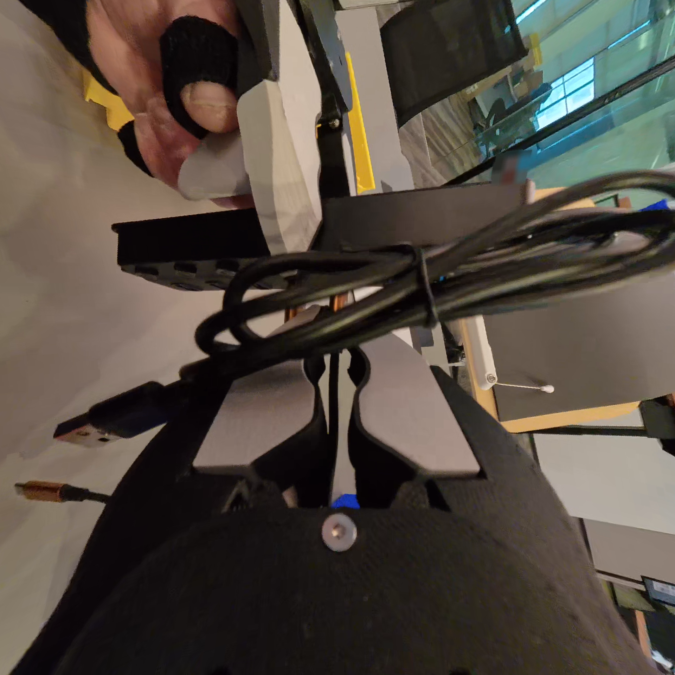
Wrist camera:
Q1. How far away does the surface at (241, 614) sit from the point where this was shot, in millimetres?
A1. 40 mm from the camera.

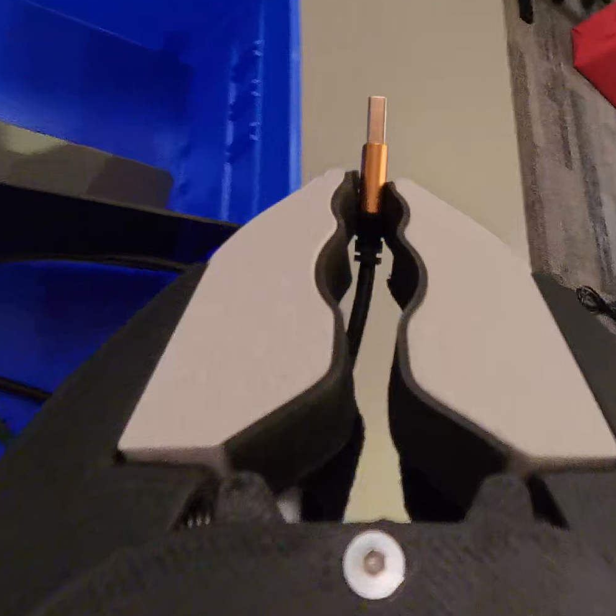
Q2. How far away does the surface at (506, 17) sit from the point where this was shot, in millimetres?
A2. 1872 mm from the camera.

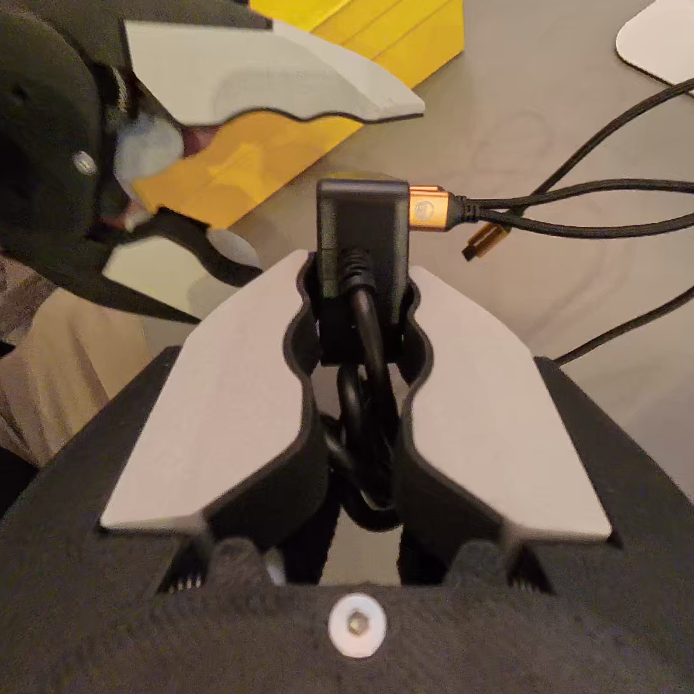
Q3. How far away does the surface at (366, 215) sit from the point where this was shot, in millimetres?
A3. 103 mm from the camera.

